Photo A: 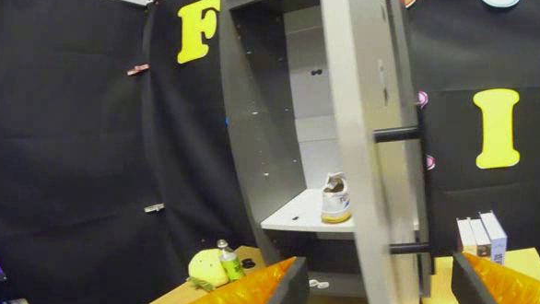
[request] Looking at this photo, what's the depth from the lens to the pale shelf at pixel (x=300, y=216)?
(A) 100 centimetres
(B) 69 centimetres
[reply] B
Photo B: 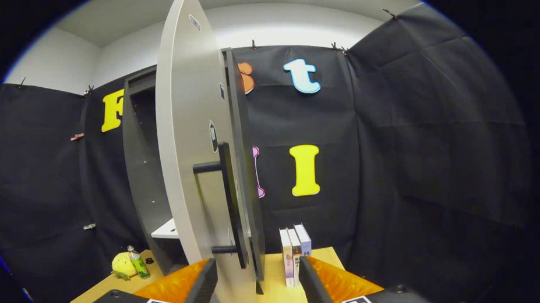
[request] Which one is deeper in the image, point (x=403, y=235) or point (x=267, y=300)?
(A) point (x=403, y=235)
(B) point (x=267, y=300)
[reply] A
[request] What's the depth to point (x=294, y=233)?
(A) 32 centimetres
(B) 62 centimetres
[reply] B
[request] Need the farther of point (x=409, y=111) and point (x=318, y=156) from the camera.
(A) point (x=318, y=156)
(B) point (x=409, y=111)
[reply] A
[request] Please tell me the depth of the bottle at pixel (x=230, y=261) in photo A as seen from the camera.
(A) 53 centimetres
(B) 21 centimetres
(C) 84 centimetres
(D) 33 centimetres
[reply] C
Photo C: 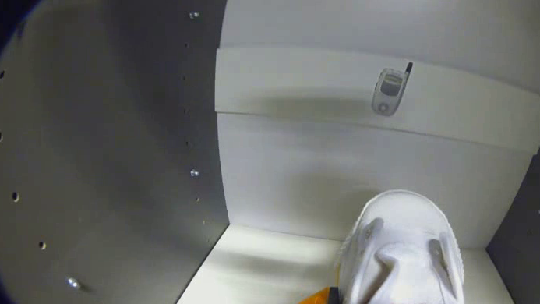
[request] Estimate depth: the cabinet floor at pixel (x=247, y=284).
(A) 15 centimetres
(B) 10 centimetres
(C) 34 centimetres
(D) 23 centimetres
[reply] D
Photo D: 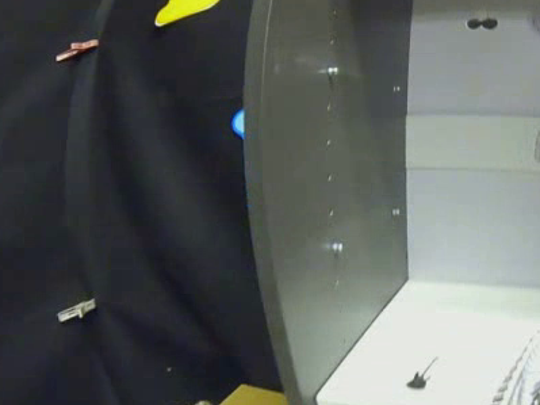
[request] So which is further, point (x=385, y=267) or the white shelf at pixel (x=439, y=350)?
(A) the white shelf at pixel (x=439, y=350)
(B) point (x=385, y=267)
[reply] B
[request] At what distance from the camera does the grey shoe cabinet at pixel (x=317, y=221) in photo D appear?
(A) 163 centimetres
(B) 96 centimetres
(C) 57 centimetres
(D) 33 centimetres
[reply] D
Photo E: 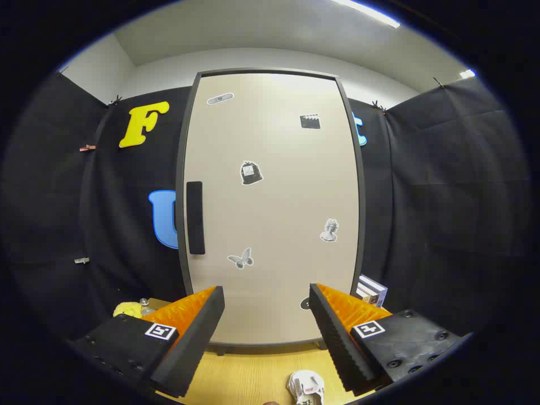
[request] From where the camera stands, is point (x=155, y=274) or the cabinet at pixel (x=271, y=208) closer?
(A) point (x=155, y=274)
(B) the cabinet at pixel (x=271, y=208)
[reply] B
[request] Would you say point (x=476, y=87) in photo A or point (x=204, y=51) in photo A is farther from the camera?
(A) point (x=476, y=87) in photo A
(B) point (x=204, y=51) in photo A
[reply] B
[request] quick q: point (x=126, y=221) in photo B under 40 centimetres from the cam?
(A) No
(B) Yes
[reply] A
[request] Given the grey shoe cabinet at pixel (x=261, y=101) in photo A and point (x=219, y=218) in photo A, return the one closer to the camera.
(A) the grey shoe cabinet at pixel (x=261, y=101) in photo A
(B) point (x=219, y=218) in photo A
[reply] A
